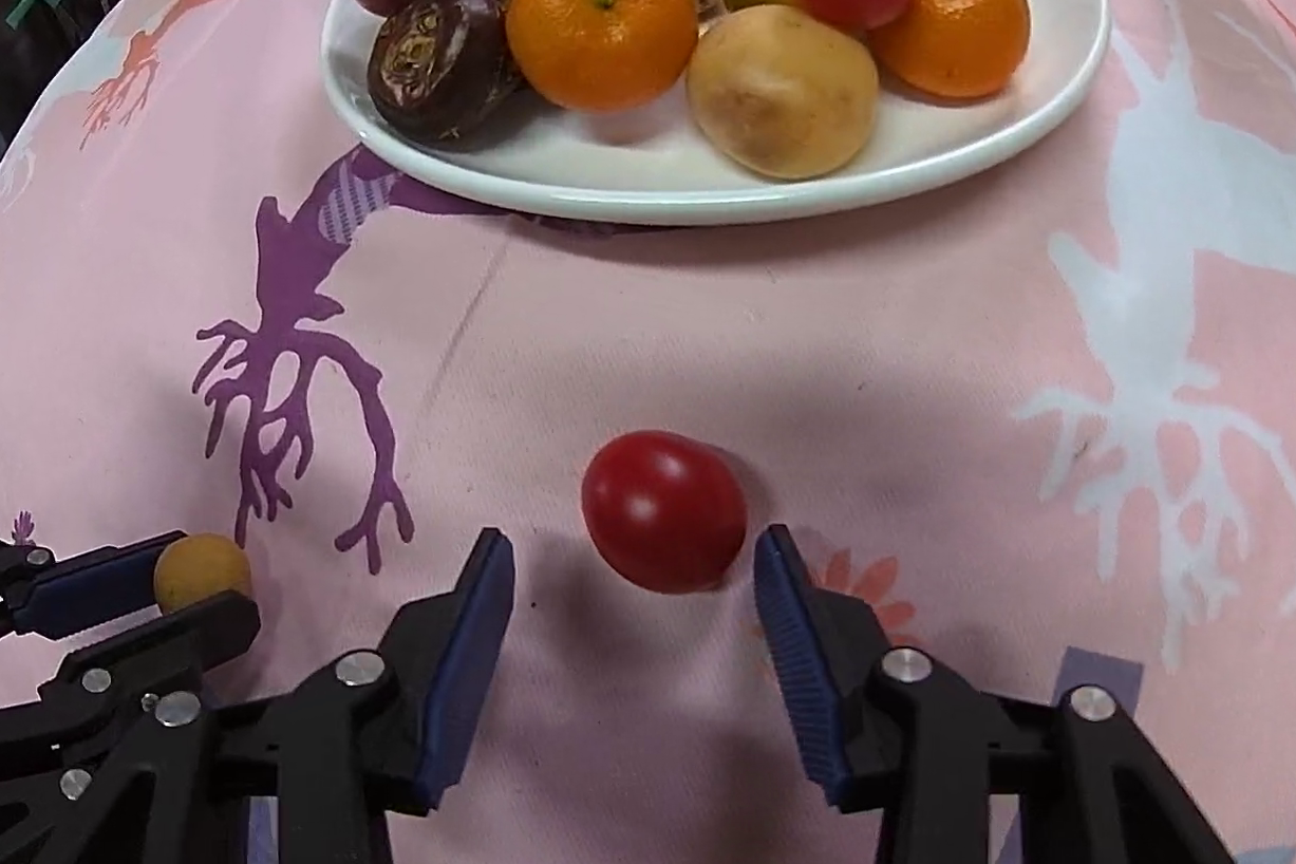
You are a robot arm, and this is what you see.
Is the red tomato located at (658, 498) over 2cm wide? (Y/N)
Y
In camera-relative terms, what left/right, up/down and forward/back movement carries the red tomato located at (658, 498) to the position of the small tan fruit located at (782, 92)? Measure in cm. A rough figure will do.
3cm right / 8cm up / 1cm forward
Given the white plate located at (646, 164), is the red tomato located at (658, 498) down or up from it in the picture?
down
